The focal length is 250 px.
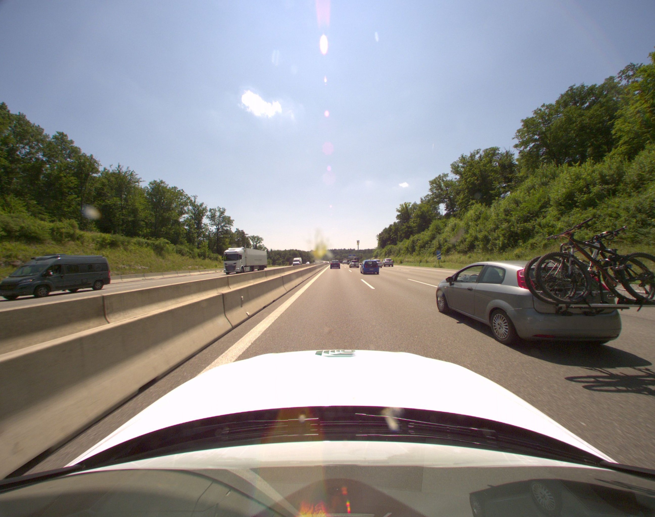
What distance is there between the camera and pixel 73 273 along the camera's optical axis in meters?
16.5

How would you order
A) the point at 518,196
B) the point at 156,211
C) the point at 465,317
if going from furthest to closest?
1. the point at 156,211
2. the point at 518,196
3. the point at 465,317

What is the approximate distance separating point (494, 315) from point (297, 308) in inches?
206

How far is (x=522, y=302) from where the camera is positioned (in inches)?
151

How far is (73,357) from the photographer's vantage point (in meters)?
2.33

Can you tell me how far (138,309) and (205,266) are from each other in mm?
56714

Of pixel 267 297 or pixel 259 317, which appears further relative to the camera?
pixel 267 297

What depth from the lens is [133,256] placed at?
41144 mm

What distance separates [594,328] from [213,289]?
34.3 feet

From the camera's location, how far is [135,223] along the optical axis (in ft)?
196

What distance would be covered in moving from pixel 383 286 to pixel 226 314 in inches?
371

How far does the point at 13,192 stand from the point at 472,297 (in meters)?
72.7

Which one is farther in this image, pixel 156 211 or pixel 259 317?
pixel 156 211

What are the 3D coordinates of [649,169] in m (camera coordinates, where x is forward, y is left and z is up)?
(20.48, -26.54, 7.25)

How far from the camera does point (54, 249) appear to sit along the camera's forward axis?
99.9 ft

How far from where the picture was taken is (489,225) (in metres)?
34.9

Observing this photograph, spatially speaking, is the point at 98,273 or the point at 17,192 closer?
the point at 98,273

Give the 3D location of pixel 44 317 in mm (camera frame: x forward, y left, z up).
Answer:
(4146, 4858, -1009)

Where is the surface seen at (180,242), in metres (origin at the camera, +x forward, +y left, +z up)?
(71.33, 44.10, 4.27)

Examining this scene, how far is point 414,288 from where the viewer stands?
12.5 m

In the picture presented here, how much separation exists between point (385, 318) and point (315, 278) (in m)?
14.2

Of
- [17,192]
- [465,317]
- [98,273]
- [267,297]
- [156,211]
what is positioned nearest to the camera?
[465,317]

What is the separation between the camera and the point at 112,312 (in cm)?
539
